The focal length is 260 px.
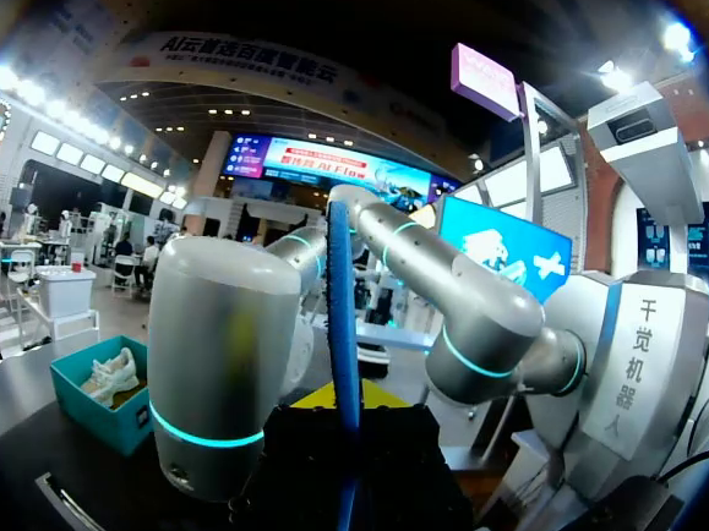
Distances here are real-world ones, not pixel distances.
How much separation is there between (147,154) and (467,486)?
27.436 feet

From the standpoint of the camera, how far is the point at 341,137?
5719 millimetres

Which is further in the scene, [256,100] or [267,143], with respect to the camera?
[267,143]

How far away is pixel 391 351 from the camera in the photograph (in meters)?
4.22

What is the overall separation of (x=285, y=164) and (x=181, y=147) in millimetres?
3179

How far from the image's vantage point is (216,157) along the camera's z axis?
221.82 inches

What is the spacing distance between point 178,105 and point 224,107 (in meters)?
1.32

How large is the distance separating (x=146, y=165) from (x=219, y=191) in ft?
7.59

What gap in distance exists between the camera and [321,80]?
13.431 feet

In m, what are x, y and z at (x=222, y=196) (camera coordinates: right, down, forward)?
(-3.391, -1.827, 5.907)

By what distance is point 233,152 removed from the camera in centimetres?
579.0

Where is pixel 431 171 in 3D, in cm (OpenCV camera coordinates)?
(190.2, -233.9, 594.5)

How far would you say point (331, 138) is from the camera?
5.87 m

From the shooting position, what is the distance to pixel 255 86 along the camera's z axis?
12.442 feet

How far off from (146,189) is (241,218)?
2.86m

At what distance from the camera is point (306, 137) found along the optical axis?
19.242ft

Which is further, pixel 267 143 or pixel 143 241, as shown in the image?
pixel 267 143

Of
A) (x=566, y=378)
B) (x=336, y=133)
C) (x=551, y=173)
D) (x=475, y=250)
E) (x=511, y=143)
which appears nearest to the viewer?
(x=566, y=378)

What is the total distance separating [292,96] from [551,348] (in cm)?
519.3

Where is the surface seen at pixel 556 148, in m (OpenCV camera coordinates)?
(2.330, -1.404, 2.093)

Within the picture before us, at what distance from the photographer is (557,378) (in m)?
0.30

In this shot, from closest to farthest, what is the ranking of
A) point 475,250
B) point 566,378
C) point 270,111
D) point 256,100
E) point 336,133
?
1. point 566,378
2. point 475,250
3. point 256,100
4. point 270,111
5. point 336,133

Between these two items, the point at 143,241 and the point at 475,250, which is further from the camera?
the point at 143,241
